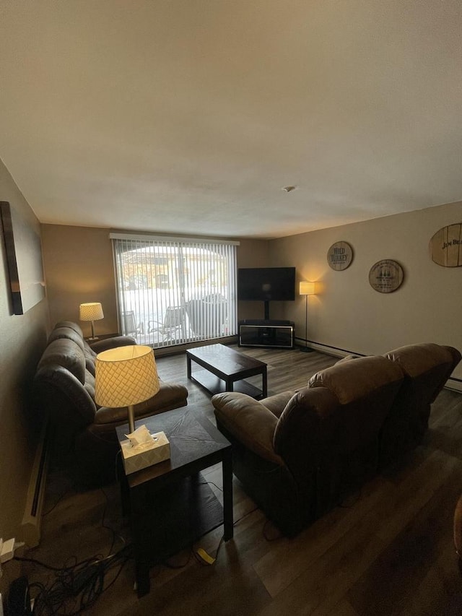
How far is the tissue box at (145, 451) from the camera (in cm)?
116.8
